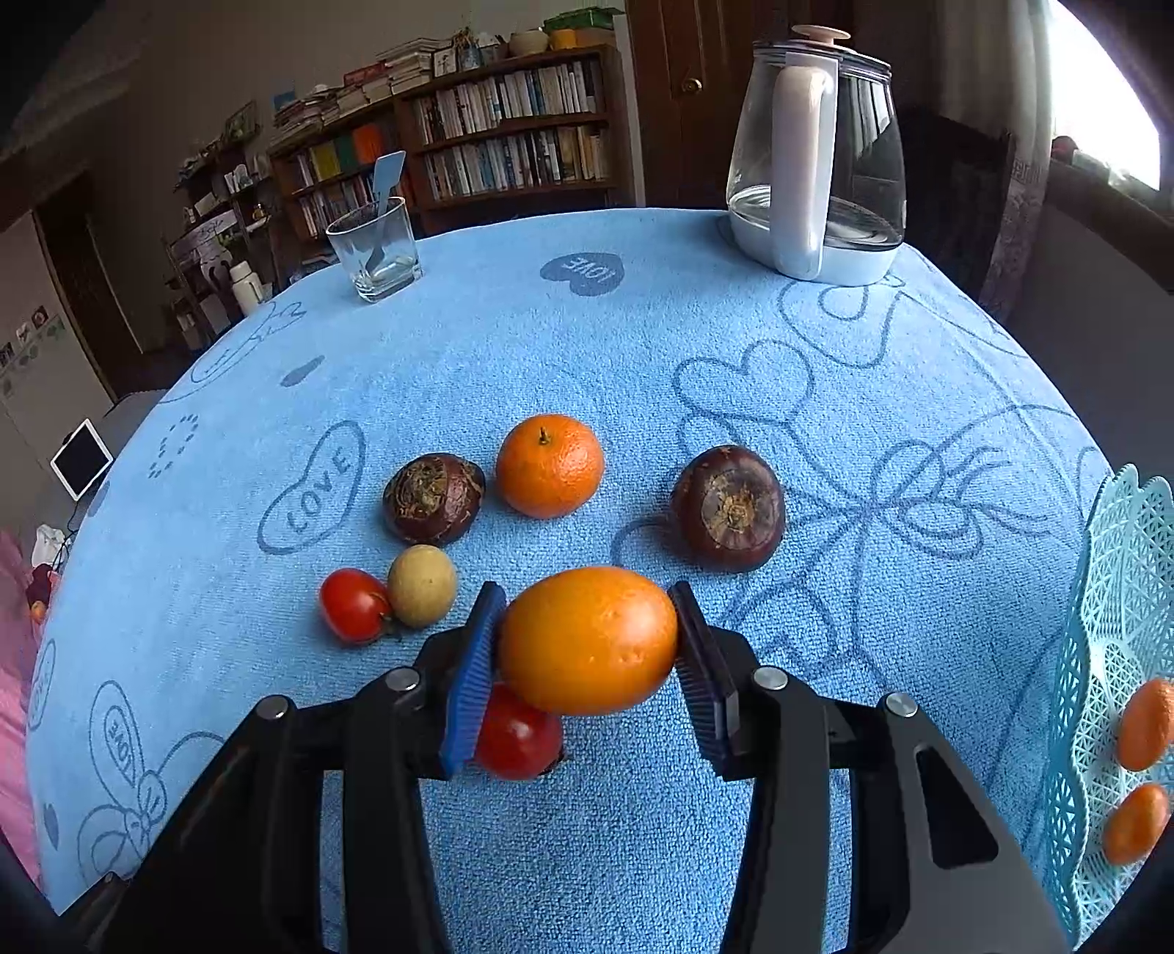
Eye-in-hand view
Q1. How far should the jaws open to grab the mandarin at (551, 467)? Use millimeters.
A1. The mandarin at (551, 467): about 38 millimeters.

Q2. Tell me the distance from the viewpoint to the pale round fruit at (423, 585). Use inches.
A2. Somewhere near 5.5 inches.

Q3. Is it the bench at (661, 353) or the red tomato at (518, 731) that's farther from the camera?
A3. Farther: the bench

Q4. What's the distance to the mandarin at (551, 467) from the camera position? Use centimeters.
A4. It's about 15.5 centimeters away.

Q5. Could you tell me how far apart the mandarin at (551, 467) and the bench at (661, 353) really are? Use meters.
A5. It's about 0.106 meters.

